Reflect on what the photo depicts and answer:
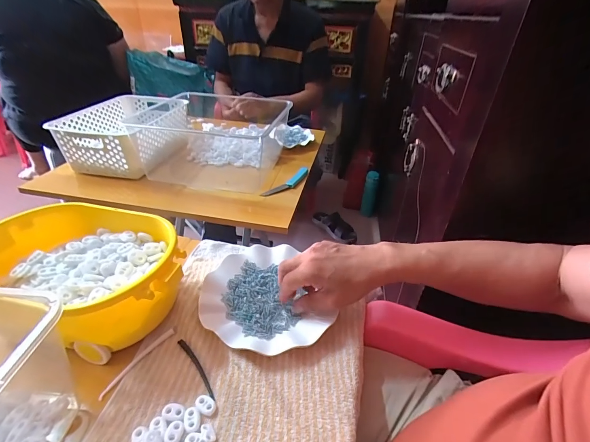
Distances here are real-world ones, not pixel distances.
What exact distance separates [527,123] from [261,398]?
1.625 ft

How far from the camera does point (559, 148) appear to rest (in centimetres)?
45.8

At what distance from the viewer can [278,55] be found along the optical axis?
1.20 meters

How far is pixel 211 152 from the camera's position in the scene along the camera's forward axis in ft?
2.72

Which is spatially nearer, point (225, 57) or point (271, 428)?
point (271, 428)

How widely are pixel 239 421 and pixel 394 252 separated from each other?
249 millimetres

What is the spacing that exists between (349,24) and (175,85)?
824mm

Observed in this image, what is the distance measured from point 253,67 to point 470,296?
4.017 ft

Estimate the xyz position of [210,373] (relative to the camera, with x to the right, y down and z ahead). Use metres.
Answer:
(-0.094, 0.170, 0.346)

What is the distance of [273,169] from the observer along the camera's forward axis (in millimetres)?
793

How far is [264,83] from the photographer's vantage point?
1.42m

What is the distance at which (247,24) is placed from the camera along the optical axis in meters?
1.15

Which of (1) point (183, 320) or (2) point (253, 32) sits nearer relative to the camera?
(1) point (183, 320)

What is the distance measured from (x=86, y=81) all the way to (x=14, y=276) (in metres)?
1.28

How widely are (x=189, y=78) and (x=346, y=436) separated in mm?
1360

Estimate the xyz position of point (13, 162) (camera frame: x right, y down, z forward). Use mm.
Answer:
(-1835, -384, 2028)

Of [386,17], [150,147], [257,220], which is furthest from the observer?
[386,17]

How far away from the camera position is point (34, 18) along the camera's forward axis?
45.11 inches

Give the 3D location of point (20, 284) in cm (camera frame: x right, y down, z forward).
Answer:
(-33.5, 7.7, 38.0)

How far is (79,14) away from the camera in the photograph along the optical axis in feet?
3.90

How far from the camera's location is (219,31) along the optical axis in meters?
1.20

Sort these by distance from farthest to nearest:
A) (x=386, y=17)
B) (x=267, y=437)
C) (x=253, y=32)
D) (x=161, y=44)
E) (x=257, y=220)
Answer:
(x=161, y=44) > (x=386, y=17) > (x=253, y=32) > (x=257, y=220) > (x=267, y=437)

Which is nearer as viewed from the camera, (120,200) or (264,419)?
(264,419)
